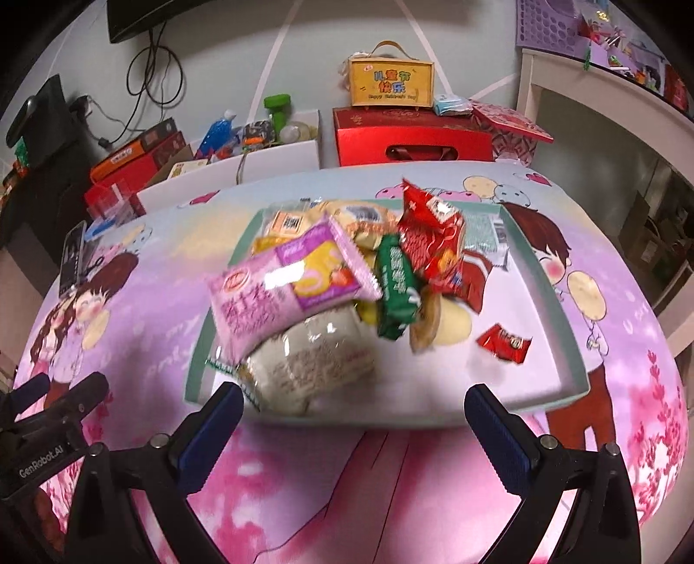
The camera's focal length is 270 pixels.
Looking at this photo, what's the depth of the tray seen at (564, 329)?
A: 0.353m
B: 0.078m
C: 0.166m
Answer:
C: 0.166m
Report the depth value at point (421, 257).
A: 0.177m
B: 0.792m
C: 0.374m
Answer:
A: 0.177m
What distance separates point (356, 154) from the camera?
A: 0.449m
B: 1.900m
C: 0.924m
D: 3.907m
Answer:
A: 0.449m
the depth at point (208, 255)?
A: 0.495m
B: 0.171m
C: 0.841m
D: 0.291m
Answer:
D: 0.291m
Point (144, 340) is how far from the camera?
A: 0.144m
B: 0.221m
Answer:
B: 0.221m
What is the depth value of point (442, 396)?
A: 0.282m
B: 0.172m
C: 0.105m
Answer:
B: 0.172m
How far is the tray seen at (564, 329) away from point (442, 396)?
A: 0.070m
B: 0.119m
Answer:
B: 0.119m
